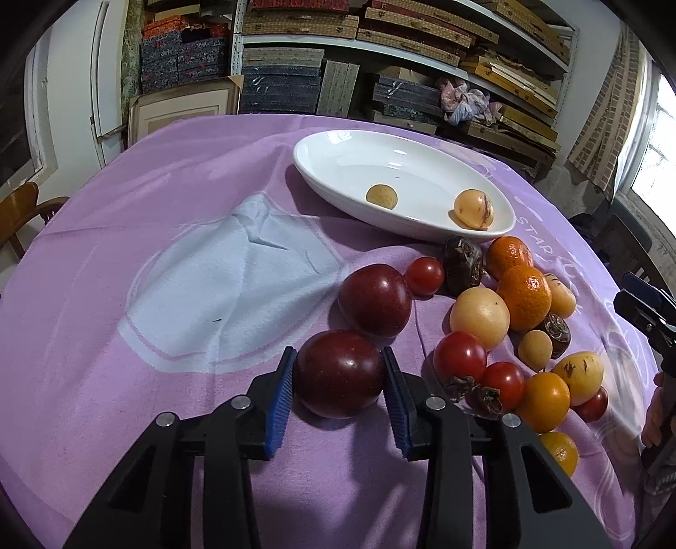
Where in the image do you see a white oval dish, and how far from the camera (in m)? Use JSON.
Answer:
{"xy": [338, 156], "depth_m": 0.299}

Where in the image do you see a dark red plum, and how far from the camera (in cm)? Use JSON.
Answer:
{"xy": [339, 373], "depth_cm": 9.7}

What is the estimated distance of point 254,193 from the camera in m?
0.203

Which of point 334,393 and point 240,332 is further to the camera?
point 240,332

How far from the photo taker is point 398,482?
0.310ft

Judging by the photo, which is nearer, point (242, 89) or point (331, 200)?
point (331, 200)

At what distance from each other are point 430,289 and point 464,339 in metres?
0.047

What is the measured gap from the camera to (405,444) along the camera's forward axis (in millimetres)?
62

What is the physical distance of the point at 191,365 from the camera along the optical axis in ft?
0.377

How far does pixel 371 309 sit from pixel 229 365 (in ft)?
0.259

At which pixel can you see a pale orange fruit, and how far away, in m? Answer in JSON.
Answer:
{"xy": [474, 209], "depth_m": 0.221}

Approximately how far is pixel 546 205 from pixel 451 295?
508 mm

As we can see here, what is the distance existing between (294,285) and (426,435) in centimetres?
11.9

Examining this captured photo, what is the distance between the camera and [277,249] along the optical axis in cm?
18.3

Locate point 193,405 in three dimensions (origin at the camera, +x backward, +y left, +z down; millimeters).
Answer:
(-102, 71, 57)

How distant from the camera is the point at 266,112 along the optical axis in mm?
1075

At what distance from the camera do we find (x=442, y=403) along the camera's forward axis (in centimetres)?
7.2

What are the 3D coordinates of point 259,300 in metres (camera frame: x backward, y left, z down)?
(-0.149, 0.047, 0.008)

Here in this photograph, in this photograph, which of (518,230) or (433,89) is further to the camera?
(433,89)

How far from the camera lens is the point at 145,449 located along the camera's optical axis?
0.045 m

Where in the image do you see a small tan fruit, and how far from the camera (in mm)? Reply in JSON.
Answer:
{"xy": [381, 196], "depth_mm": 212}
